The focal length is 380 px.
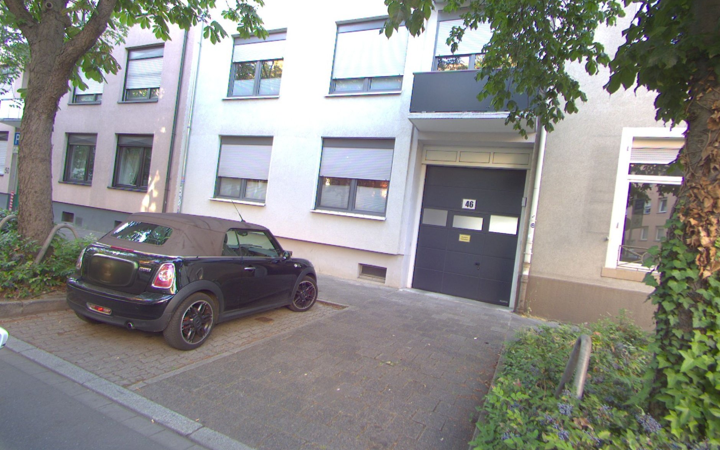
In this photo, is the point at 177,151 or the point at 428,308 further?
the point at 177,151

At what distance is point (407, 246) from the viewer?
9226 mm

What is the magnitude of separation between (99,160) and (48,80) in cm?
1089

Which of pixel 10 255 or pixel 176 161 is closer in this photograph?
pixel 10 255

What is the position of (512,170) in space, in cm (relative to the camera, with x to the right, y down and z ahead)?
(353, -120, 874)

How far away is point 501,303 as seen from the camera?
867cm

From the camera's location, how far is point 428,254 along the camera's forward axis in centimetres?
943

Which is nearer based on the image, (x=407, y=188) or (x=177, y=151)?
(x=407, y=188)

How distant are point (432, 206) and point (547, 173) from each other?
271 centimetres

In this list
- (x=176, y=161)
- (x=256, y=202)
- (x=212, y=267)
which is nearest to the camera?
(x=212, y=267)

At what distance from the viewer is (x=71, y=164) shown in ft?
51.3

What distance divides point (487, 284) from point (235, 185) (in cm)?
779

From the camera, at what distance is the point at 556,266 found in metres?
7.66

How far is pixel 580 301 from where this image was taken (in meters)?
7.38

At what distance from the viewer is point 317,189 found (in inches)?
402

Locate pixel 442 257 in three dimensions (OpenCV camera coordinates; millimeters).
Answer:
(2050, 767, 9304)

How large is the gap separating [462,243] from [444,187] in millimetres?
1401

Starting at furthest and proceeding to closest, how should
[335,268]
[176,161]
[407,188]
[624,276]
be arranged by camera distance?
[176,161] > [335,268] > [407,188] > [624,276]

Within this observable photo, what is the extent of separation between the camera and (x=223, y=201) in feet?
37.7

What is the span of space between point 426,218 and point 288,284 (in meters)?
4.97

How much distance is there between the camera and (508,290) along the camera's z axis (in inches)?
339

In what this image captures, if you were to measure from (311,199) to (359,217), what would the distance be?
154cm

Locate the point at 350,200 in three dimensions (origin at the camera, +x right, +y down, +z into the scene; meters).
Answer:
(-0.24, -0.59, 9.82)
